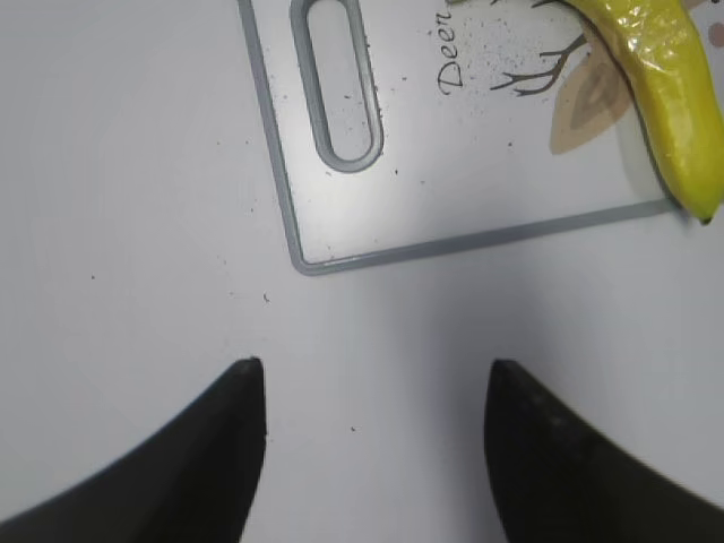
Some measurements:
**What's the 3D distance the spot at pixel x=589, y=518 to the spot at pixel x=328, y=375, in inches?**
11.0 in

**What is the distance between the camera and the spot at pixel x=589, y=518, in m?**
0.070 m

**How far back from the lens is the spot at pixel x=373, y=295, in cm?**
33.6 cm

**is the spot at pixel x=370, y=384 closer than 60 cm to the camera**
Yes

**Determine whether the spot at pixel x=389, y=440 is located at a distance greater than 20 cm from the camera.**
Yes

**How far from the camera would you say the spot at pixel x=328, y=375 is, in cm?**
34.2 cm

